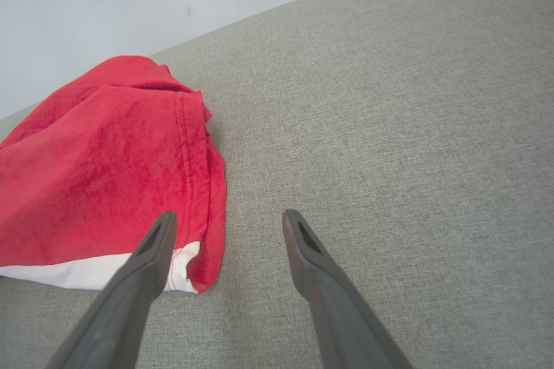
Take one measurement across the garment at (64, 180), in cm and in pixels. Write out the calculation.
True size: about 16.3 cm
Edges: (64, 86), (66, 287)
Apparent size = sqrt((66 - 64)^2 + (287 - 86)^2) = 201 px
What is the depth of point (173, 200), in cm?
19.3
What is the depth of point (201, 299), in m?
0.17
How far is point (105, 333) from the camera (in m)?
0.06
